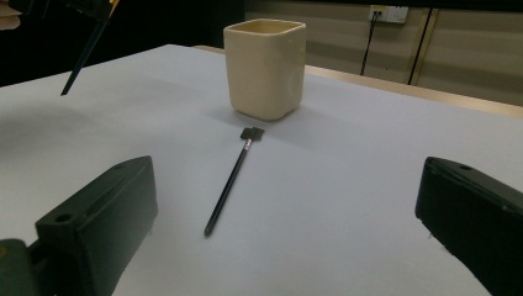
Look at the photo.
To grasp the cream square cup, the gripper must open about 9.7 centimeters.
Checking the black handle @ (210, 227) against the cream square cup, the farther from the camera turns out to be the cream square cup.
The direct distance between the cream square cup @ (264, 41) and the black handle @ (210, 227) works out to 19.8 centimeters.
